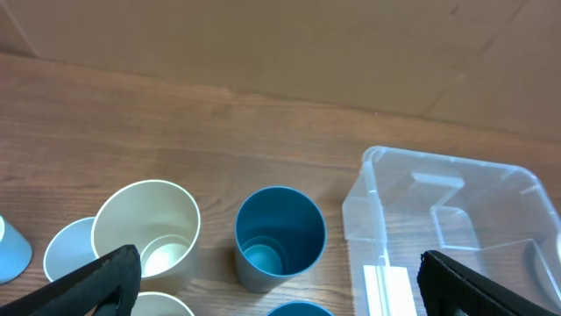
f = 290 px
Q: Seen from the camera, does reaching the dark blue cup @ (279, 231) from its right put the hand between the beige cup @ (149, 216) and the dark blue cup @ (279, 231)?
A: no
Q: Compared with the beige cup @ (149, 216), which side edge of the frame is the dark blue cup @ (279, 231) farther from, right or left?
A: left
